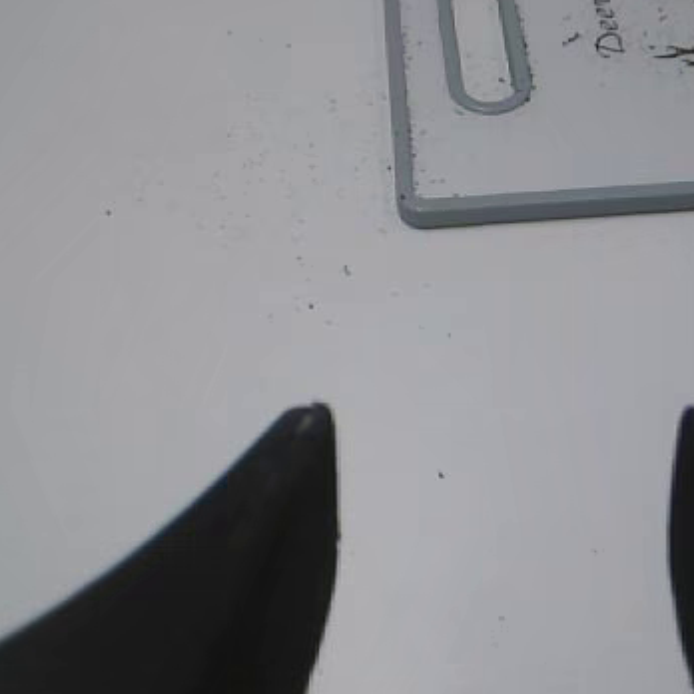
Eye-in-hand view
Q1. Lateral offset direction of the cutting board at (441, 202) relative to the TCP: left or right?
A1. left

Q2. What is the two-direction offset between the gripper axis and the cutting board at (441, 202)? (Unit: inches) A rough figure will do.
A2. left: 1 and down: 3

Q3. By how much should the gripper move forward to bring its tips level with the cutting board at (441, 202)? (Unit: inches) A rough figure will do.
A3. 12

